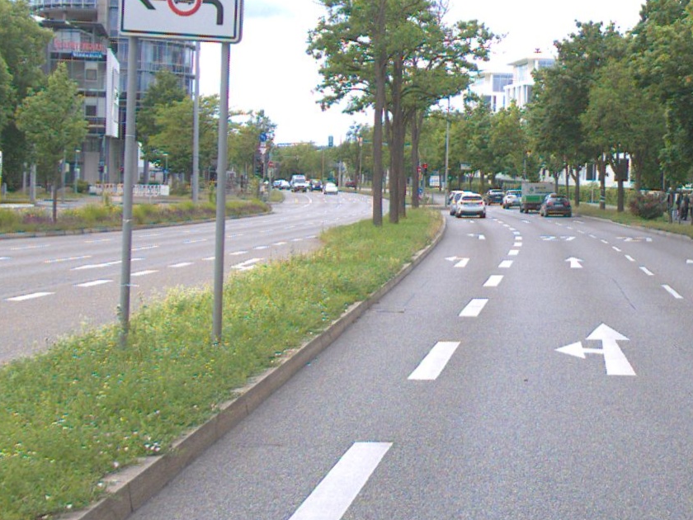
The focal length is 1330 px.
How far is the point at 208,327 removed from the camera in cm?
1307

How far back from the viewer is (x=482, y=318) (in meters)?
17.2

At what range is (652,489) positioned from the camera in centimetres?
710

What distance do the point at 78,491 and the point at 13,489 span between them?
1.25 feet

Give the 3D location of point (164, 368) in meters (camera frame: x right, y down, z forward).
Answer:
(-1.30, 0.75, 10.01)

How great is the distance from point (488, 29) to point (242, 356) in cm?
5238

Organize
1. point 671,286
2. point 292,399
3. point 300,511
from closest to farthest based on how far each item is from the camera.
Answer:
point 300,511, point 292,399, point 671,286

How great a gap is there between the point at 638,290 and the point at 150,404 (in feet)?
49.5

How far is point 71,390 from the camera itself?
8977 millimetres

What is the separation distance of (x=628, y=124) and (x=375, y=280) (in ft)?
188

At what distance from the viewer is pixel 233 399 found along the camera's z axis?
9.50 metres

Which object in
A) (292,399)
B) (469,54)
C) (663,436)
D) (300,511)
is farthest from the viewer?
(469,54)

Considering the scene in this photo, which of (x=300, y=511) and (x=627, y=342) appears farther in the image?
(x=627, y=342)

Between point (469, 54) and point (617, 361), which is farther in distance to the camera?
point (469, 54)

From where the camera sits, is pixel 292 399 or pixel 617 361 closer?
pixel 292 399

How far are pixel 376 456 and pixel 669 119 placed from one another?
5704cm

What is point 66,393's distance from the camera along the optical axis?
8898mm

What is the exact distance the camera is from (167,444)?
7682 millimetres

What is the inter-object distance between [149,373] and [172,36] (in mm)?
3446

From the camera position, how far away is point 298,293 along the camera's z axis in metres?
17.1

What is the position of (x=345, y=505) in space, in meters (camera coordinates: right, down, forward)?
(0.00, 1.20, 6.94)

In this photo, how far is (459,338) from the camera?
1494 centimetres

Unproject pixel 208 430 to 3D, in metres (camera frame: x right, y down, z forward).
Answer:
(-0.84, 1.00, 8.47)
